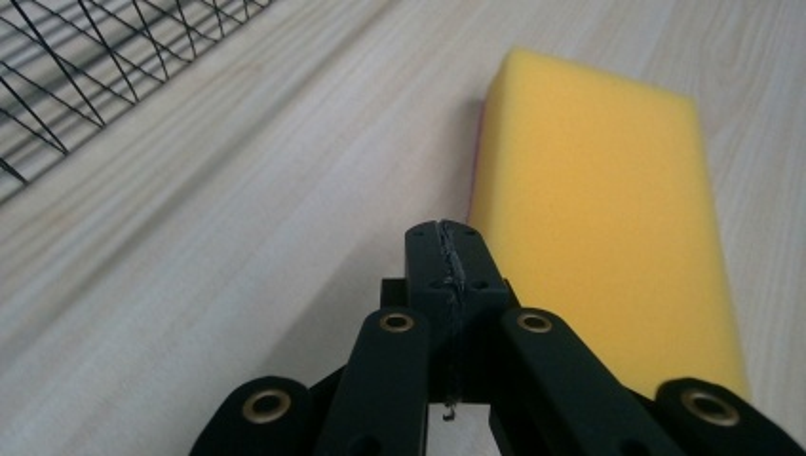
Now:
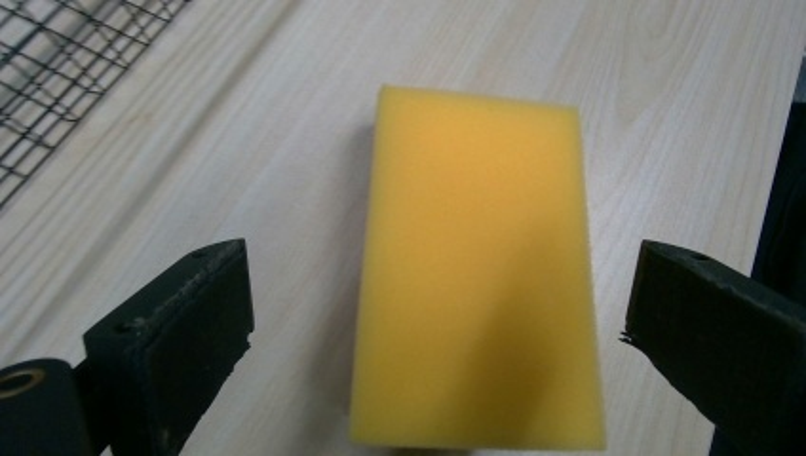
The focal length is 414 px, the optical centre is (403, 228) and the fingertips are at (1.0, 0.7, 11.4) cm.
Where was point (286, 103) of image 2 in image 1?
[392, 73]
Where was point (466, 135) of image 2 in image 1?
[593, 100]
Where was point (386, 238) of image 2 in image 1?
[524, 179]
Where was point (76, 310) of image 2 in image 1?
[169, 237]
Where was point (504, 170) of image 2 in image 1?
[630, 135]
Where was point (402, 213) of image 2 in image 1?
[537, 158]
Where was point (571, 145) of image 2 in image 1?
[689, 124]
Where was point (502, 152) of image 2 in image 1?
[627, 120]
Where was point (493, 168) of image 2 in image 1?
[619, 131]
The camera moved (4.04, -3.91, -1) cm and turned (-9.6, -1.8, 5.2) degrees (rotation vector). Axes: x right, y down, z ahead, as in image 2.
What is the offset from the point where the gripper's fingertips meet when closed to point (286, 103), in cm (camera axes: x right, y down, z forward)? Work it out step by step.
Match in image 1: (392, 73)
Lens distortion: small
Corrected for the turn = (392, 73) rotated by (9.6, 1.8, -5.2) degrees = (386, -11)
Parallax in y = -11 − 103 = -114 px
Pixels from centre = -11 − 228 = -239 px
Depth = (focal length × move down − pixels from centre × move ahead) ÷ parallax = (414 × (-3.91) − (-239) × (-1)) ÷ (-114) = (-1618.74 − 239) ÷ (-114) = -1857.74 ÷ (-114) = 16.3 cm
Right of the camera = (x − centre x) × depth ÷ focal length = (286 − 403) × 16.3 ÷ 414 = -4.6 cm
Down from the camera = (y − centre y) × depth ÷ focal length = (103 − 228) × 16.3 ÷ 414 = -4.9 cm
From the fingertips = (right, down, depth) − fingertips = (-4.6, -4.9, 16.3) − (1.0, 0.7, 11.4) = (-5.6, -5.6, 4.9) cm
Would the fingertips close on that exact spot? no
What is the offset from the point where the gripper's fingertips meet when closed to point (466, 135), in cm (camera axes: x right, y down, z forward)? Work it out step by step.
Match in image 1: (593, 100)
Lens distortion: small
Corrected for the turn = (593, 100) rotated by (9.6, 1.8, -5.2) degrees = (607, -3)
Parallax in x = 607 − 466 = 141 px
Pixels from centre = 607 − 403 = 204 px
Depth = (focal length × move right − pixels from centre × move ahead) ÷ parallax = (414 × 4.04 − 204 × (-1)) ÷ 141 = (1672.56 − (-204)) ÷ 141 = 1876.56 ÷ 141 = 13.3 cm
Right of the camera = (x − centre x) × depth ÷ focal length = (466 − 403) × 13.3 ÷ 414 = 2.0 cm
Down from the camera = (y − centre y) × depth ÷ focal length = (135 − 228) × 13.3 ÷ 414 = -3.0 cm
From the fingertips = (right, down, depth) − fingertips = (2.0, -3.0, 13.3) − (1.0, 0.7, 11.4) = (1.0, -3.7, 1.9) cm
Would the fingertips close on that exact spot? no
